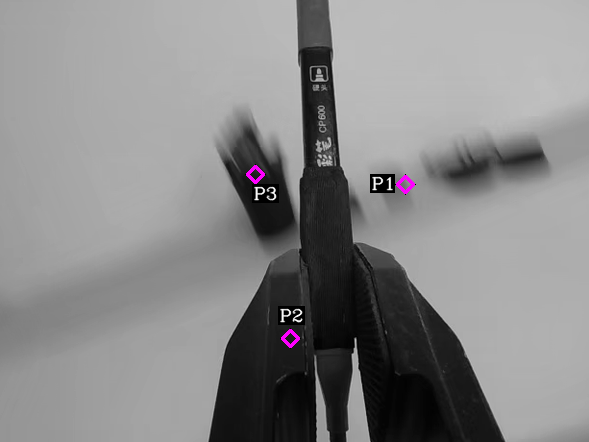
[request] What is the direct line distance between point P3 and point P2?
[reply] ~44.0 cm
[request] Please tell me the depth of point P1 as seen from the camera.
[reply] ~55.5 cm
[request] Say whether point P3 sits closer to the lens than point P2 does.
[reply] no
